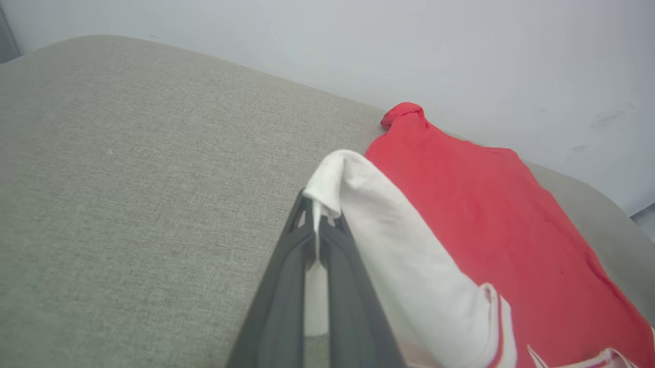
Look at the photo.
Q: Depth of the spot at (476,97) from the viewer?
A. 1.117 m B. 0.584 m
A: B.
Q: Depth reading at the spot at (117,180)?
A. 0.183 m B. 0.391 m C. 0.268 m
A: A.
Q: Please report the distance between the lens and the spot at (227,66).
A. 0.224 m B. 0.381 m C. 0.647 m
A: B.
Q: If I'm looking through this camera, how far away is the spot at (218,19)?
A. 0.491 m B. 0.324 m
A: A.
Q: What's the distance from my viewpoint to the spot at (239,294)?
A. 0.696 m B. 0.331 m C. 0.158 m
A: C.
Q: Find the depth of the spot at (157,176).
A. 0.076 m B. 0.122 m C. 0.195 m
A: C.
